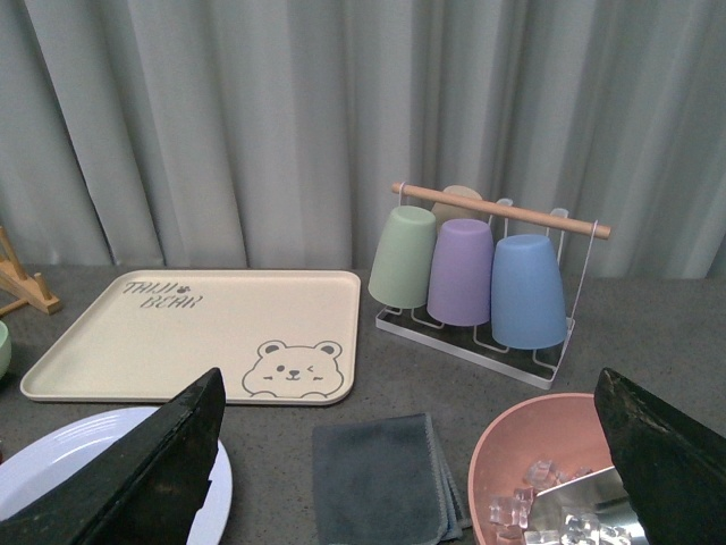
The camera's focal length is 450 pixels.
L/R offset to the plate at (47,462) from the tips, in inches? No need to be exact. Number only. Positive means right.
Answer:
-12
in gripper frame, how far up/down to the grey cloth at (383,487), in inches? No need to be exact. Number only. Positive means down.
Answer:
11
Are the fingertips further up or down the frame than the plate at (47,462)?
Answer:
up
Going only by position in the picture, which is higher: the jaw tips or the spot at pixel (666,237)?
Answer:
the spot at pixel (666,237)
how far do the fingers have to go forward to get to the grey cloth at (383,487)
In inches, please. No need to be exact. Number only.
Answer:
7
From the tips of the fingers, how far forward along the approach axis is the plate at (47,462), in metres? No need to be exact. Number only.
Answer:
0.19
